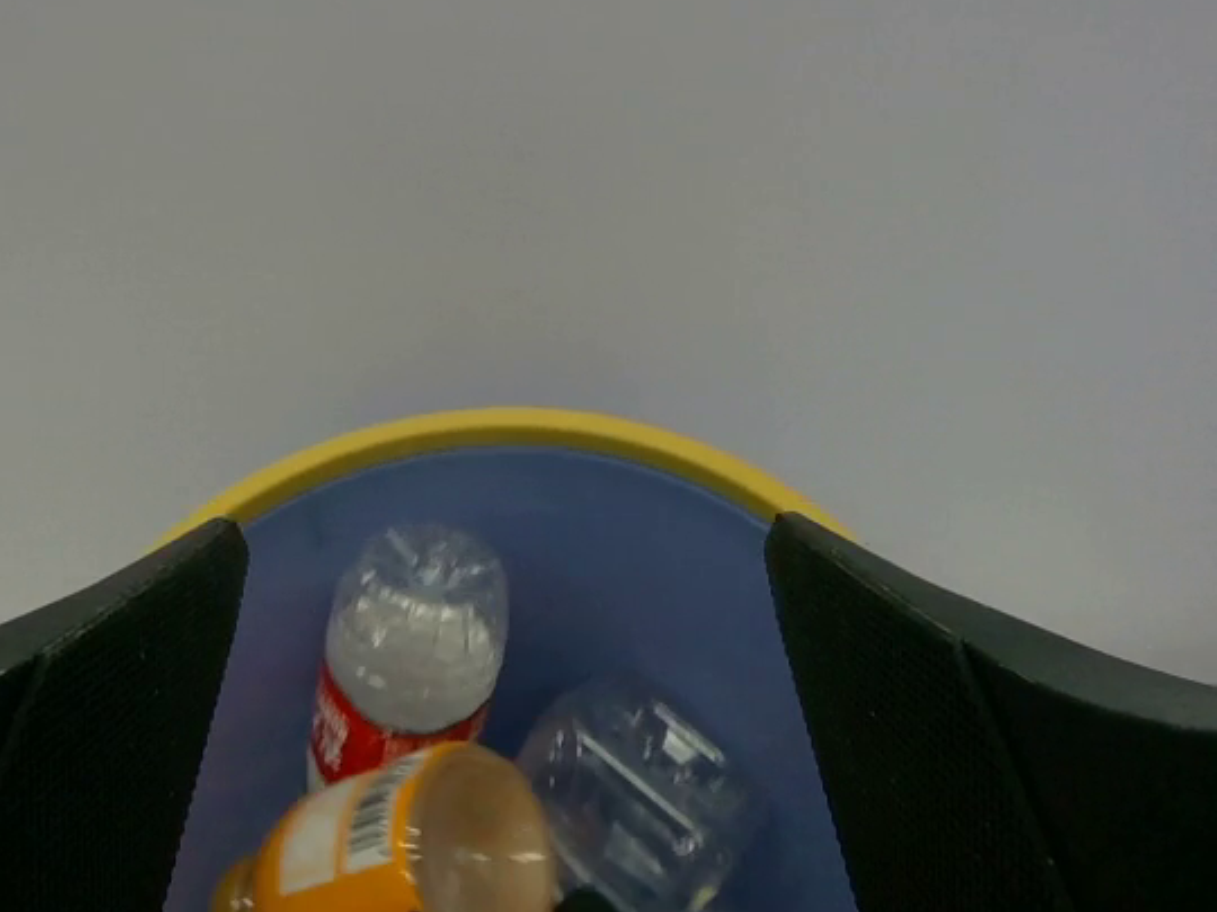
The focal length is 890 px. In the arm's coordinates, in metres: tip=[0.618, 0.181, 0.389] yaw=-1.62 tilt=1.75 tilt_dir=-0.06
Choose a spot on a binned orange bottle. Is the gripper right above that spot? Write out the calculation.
Binned orange bottle: at (379, 850)
Going straight down, the gripper lands at: (532, 863)
Offset right in the picture ≈ -0.037 m
Offset up in the picture ≈ -0.009 m
Picture right, in the arm's axes = (cos(yaw), sin(yaw)) = (cos(-1.62), sin(-1.62)) = (-0.049, -0.999)
Picture up, in the arm's axes = (-sin(yaw), cos(yaw)) = (0.999, -0.049)
Move = offset right × picture right + offset up × picture up = -0.037 × (-0.049, -0.999) + (-0.009) × (0.999, -0.049) = (-0.007, 0.037) m
New position = tip + move = (0.618, 0.181) + (-0.007, 0.037) = (0.611, 0.218) m
Length of the move = √((-0.007)² + 0.037²) = 0.038 m
Lined up (within 0.02 m)? 0.038 ≥ 0.02, so no
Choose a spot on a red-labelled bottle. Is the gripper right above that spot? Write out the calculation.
Red-labelled bottle: at (406, 674)
Going straight down, the gripper lands at: (532, 863)
Offset right in the picture ≈ -0.039 m
Offset up in the picture ≈ 0.057 m
Picture right, in the arm's axes = (cos(yaw), sin(yaw)) = (cos(-1.62), sin(-1.62)) = (-0.049, -0.999)
Picture up, in the arm's axes = (-sin(yaw), cos(yaw)) = (0.999, -0.049)
Move = offset right × picture right + offset up × picture up = -0.039 × (-0.049, -0.999) + 0.057 × (0.999, -0.049) = (0.059, 0.036) m
New position = tip + move = (0.618, 0.181) + (0.059, 0.036) = (0.677, 0.217) m
Length of the move = √(0.059² + 0.036²) = 0.069 m
Lined up (within 0.02 m)? 0.069 ≥ 0.02, so no
